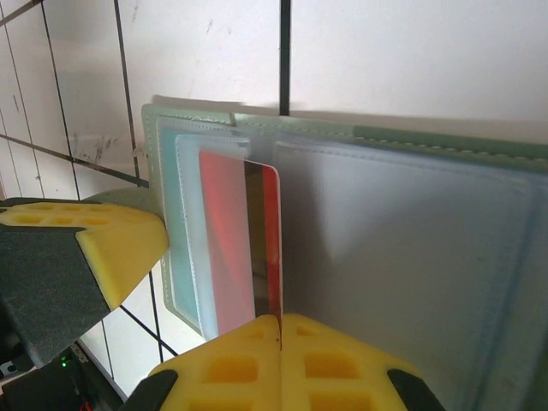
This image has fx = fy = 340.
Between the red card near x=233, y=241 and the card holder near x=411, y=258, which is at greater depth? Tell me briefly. The red card sits farther back.
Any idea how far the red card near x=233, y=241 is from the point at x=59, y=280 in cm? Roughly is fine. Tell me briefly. Roughly 7 cm in a straight line.
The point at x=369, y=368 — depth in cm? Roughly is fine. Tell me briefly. The depth is 6 cm.
